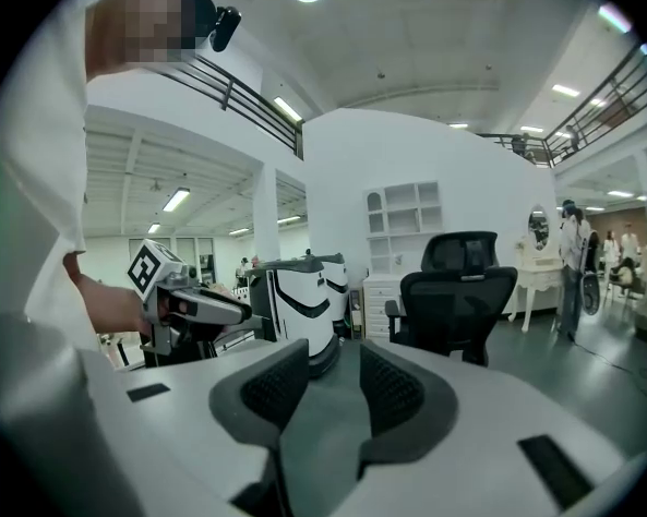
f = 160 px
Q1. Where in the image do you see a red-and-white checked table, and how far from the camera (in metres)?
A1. This photo doesn't show any red-and-white checked table.

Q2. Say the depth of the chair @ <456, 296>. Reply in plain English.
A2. Maybe 0.52 meters.

